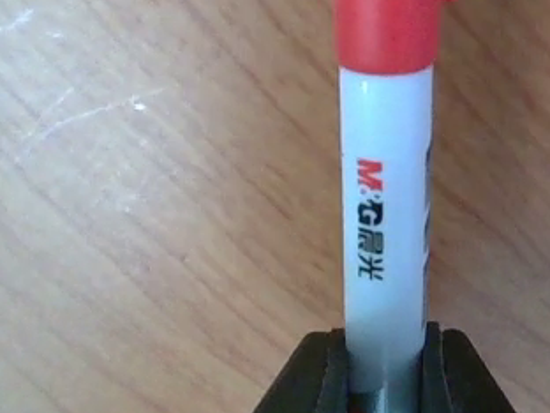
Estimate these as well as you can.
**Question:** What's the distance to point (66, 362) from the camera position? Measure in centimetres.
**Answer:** 11.8 cm.

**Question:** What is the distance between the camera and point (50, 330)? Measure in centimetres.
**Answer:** 11.5 cm.

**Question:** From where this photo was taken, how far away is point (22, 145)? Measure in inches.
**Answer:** 4.0 in.

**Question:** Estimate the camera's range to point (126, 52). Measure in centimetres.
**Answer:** 9.2 cm.

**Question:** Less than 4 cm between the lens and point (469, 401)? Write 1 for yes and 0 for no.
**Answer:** 0

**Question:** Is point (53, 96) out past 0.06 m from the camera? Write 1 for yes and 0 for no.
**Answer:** 1

